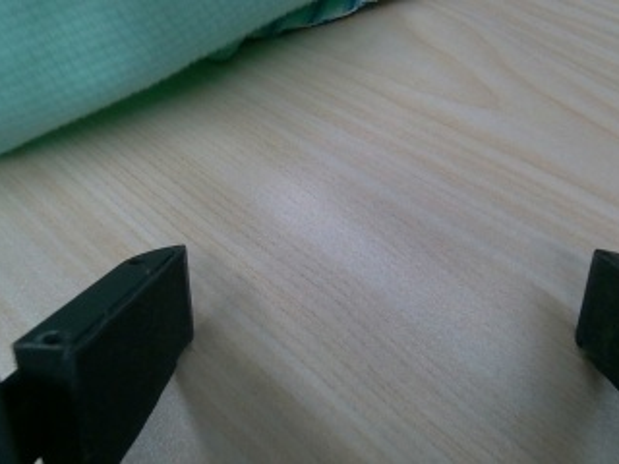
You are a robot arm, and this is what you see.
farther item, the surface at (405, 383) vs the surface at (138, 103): the surface at (138, 103)
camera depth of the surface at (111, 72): 12 cm
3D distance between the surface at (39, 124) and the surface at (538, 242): 14 cm
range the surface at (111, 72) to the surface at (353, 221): 8 cm
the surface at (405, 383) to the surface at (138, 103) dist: 12 cm
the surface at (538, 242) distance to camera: 11 cm
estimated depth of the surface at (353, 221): 11 cm
